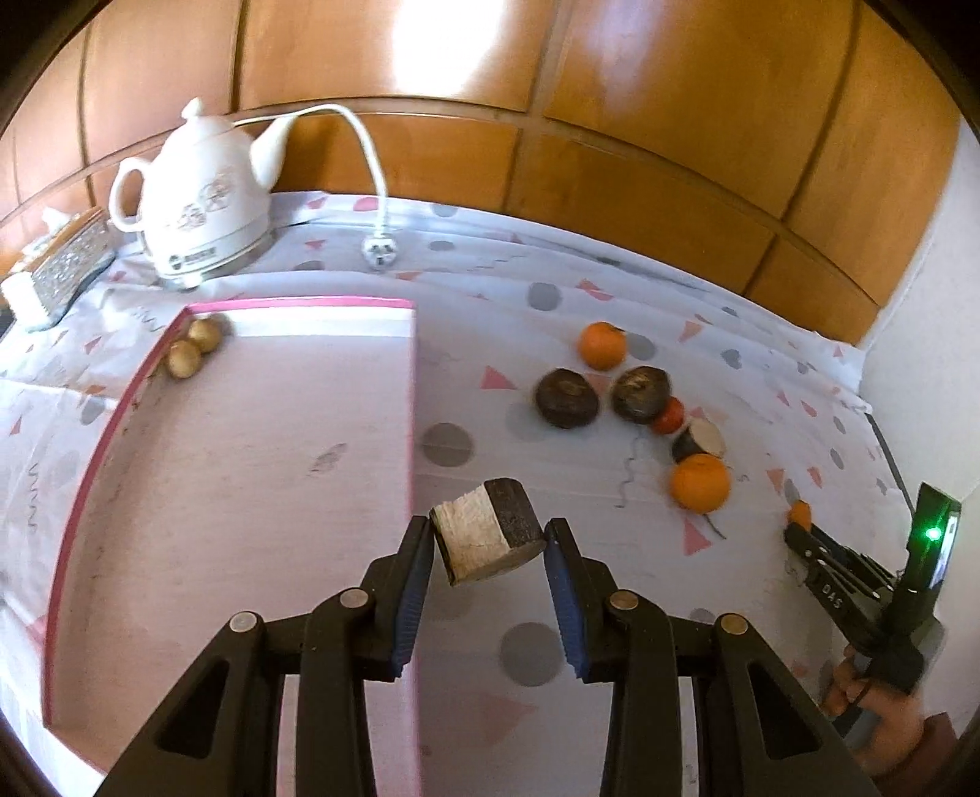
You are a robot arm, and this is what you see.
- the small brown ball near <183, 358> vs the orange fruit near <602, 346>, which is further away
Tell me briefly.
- Probably the orange fruit.
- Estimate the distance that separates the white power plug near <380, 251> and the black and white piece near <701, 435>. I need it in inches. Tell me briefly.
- roughly 12.4 in
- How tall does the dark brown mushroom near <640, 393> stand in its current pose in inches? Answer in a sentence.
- I'd say 1.2 in.
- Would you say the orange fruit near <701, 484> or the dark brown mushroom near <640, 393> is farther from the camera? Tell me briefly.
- Looks like the dark brown mushroom.
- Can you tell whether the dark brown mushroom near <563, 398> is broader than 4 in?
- no
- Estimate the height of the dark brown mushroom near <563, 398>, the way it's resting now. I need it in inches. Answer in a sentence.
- I'd say 0.8 in.
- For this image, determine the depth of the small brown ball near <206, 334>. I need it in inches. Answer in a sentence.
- The camera is 8.0 in from the small brown ball near <206, 334>.
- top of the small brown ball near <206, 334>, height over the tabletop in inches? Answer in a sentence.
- Its top is 0.8 in up.
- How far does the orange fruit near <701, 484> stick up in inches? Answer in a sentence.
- Its top is 1.2 in up.
